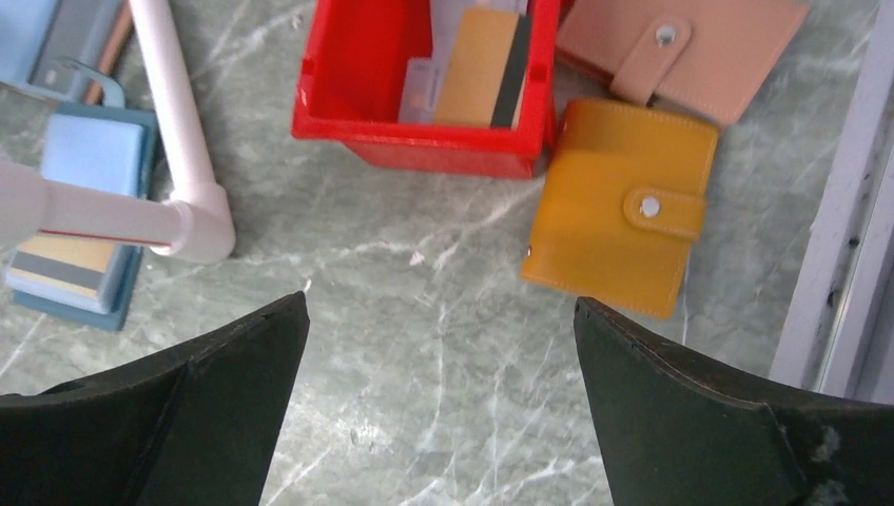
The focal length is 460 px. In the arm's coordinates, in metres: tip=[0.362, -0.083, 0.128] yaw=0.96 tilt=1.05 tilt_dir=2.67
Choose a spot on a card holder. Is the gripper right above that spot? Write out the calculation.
Card holder: at (616, 231)
Spot straight below the gripper: (495, 316)
Error right in the picture ≈ 0.066 m
Error up in the picture ≈ 0.042 m
Picture right, in the arm's axes = (cos(yaw), sin(yaw)) = (cos(0.96), sin(0.96)) = (0.574, 0.819)
Picture up, in the arm's axes = (-sin(yaw), cos(yaw)) = (-0.819, 0.574)
Move = error right × picture right + error up × picture up = 0.066 × (0.574, 0.819) + 0.042 × (-0.819, 0.574) = (0.003, 0.078) m
New position = tip + move = (0.362, -0.083) + (0.003, 0.078) = (0.365, -0.005) m
Distance to move = √(0.003² + 0.078²) = 0.078 m
Lined up (within 0.02 m)? 0.078 ≥ 0.02, so no
